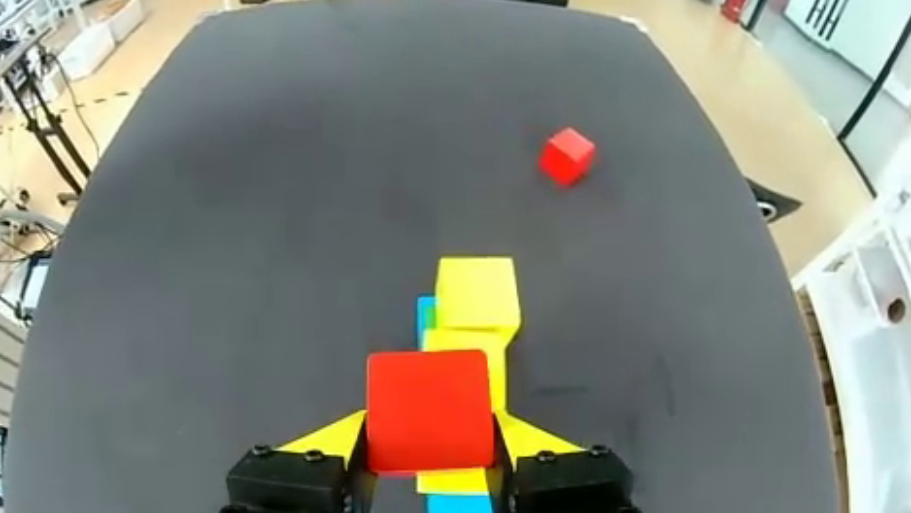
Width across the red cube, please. 3.3 centimetres
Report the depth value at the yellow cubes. 15.6 centimetres
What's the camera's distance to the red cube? 10.0 centimetres
